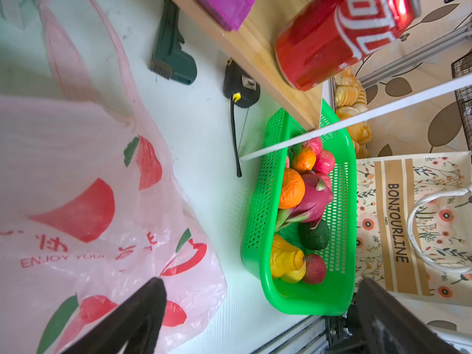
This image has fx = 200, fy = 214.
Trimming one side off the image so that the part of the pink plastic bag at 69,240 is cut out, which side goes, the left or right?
Left

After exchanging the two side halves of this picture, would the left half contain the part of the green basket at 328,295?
Yes

